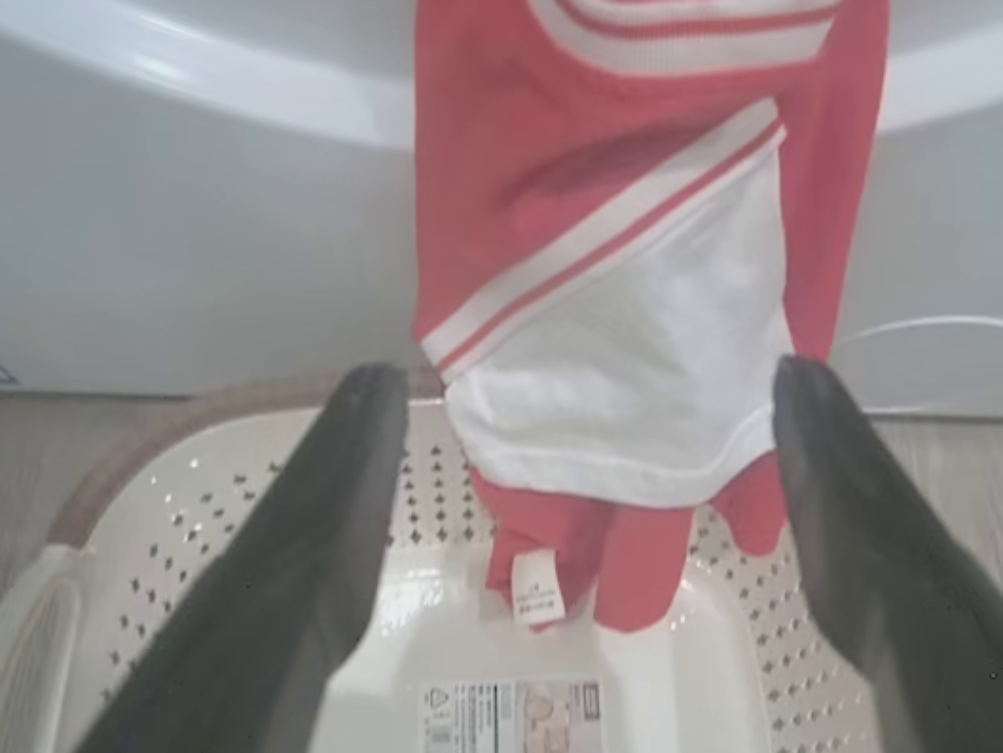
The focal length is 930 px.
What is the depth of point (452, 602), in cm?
46.7
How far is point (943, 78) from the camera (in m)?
0.283
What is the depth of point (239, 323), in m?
0.397
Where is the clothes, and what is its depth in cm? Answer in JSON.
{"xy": [620, 93], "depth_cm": 20.9}
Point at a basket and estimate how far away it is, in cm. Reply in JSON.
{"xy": [126, 568], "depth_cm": 34.9}
